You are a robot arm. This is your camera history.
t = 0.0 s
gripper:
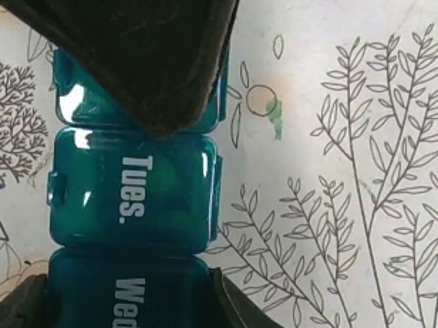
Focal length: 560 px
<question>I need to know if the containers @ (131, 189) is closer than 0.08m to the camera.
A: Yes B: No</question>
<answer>B</answer>
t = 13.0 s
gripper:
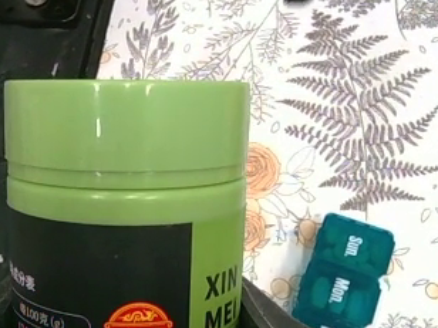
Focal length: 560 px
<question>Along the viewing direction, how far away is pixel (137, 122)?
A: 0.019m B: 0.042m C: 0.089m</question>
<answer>C</answer>
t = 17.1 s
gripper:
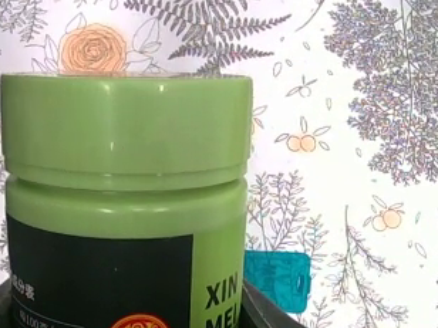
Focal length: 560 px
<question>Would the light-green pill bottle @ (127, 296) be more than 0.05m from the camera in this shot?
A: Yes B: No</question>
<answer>A</answer>
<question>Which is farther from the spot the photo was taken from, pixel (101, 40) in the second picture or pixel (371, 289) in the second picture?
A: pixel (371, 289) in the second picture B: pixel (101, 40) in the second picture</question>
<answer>B</answer>
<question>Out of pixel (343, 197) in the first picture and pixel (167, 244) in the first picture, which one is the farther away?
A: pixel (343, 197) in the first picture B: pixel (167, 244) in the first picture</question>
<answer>A</answer>
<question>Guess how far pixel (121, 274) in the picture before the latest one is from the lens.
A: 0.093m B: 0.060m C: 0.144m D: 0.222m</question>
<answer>A</answer>
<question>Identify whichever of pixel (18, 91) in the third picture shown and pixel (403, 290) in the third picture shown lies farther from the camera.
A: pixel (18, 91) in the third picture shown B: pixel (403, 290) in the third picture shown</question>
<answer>B</answer>
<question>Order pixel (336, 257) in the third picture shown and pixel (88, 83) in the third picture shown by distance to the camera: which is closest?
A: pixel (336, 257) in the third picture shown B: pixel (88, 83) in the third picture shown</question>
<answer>B</answer>
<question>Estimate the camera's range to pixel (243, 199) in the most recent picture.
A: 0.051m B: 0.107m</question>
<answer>B</answer>
